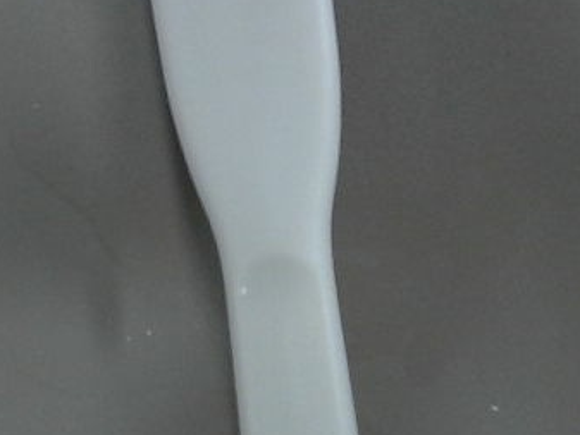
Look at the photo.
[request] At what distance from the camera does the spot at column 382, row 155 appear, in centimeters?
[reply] It's about 22.3 centimeters away.
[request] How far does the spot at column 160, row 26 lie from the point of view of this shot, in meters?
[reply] The depth is 0.170 meters.
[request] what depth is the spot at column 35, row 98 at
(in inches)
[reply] Looks like 8.6 inches.
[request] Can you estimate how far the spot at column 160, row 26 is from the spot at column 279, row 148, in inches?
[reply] About 1.5 inches.
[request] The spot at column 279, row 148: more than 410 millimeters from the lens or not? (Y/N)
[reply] N
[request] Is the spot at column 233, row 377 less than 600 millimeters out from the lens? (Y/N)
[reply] Y
